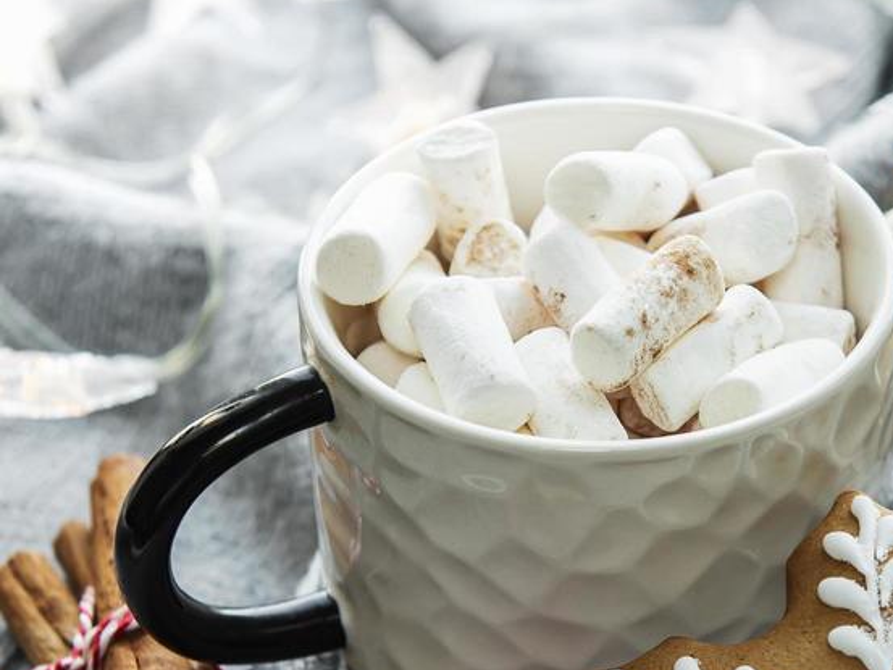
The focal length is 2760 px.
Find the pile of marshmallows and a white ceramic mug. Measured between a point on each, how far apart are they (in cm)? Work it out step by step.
Pile of marshmallows: pixel (596, 288), depth: about 41.6 cm
White ceramic mug: pixel (525, 512), depth: about 39.1 cm
Gap in the image plane: about 3.5 cm
Depth gap = 41.6 - 39.1 = 2.5 cm
Distance = sqrt(gap in the image plane^2 + depth gap^2) = sqrt(3.5^2 + 2.5^2) = 4.3 cm
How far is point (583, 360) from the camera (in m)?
0.402
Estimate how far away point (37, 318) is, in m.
0.536
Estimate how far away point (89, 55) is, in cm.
60.4
